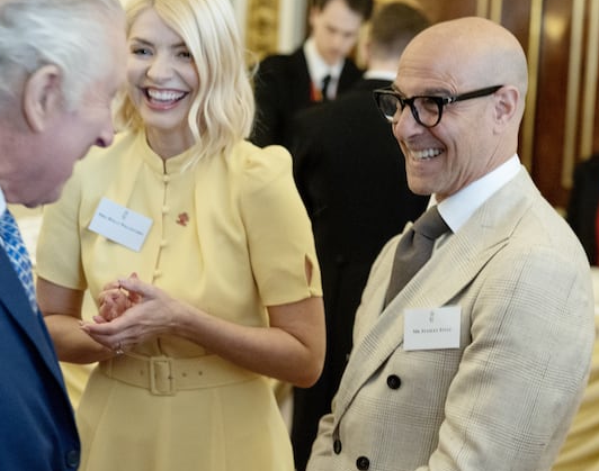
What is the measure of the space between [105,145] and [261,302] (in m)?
0.78

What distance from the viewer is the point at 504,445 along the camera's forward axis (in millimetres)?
1549

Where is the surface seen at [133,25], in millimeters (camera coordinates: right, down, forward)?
(-298, -377, 2098)

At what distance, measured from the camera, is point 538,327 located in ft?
5.06

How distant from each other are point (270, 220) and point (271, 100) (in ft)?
9.63

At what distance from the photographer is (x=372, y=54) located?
12.5 ft

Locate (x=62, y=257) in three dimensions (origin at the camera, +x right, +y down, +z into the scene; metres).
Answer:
(-0.44, 0.04, 2.15)

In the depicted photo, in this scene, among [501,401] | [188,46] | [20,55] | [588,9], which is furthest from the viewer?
[588,9]

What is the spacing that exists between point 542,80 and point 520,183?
4.42 meters

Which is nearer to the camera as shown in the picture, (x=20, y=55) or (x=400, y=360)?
(x=20, y=55)

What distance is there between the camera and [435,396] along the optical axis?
164 centimetres

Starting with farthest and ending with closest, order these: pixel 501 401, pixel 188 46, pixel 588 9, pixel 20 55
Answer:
pixel 588 9, pixel 188 46, pixel 501 401, pixel 20 55

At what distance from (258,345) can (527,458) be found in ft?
1.99

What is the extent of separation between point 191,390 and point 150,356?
0.10 metres

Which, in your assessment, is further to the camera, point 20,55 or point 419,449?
point 419,449

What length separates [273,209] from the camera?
206cm

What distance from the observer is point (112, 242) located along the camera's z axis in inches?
83.1

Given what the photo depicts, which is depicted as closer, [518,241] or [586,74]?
[518,241]

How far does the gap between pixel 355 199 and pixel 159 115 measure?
166cm

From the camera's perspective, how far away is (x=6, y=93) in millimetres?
1251

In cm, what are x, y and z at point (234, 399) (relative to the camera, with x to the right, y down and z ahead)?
(-12, 30, 211)

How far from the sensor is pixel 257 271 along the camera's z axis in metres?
2.07

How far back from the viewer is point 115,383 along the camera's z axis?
2114 mm
